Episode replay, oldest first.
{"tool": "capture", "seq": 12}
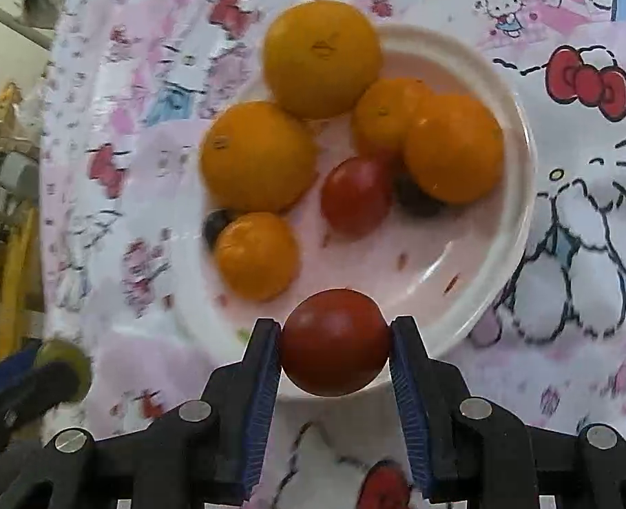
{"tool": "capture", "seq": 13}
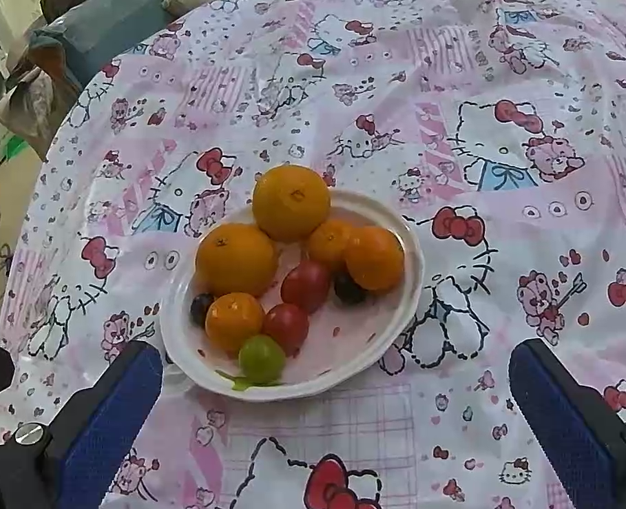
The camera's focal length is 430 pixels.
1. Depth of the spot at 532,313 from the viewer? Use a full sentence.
The spot at 532,313 lies at roughly 25.6 cm from the camera.
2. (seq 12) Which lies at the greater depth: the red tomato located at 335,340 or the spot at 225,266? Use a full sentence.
Comparing the red tomato located at 335,340 with the spot at 225,266, the object at greater depth is the spot at 225,266.
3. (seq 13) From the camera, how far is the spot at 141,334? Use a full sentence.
The range from the camera to the spot at 141,334 is 32.3 cm.
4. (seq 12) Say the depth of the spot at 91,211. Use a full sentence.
The image puts the spot at 91,211 at a depth of 29.3 cm.
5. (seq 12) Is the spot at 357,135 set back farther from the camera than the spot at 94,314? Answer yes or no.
no
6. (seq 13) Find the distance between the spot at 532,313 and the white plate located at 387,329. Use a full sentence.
Between the spot at 532,313 and the white plate located at 387,329, the distance is 10.0 cm.
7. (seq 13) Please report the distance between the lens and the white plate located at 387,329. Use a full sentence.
The range from the camera to the white plate located at 387,329 is 26.1 cm.
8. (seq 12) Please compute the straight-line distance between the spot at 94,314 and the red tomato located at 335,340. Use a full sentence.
The estimated distance from the red tomato located at 335,340 to the spot at 94,314 is 23.4 cm.
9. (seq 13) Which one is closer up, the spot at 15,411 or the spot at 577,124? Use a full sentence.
The nearer to the camera, of the spot at 15,411 and the spot at 577,124, is the spot at 15,411.
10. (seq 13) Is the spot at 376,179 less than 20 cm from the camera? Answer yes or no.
no
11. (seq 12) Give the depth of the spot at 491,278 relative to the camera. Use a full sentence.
Measured from the camera, the spot at 491,278 is 14.5 cm away.
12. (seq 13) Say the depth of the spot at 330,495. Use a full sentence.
The spot at 330,495 lies at roughly 21.6 cm from the camera.
